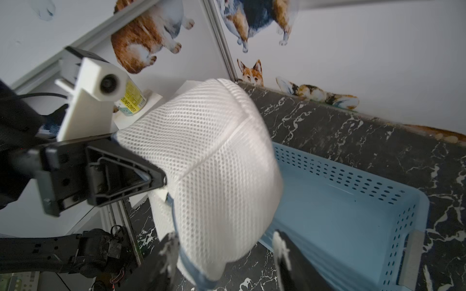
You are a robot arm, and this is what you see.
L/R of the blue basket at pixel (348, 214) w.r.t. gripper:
right
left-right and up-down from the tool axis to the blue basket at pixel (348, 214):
right 10.4 inches and down 7.6 inches
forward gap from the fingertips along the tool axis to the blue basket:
7.7 inches
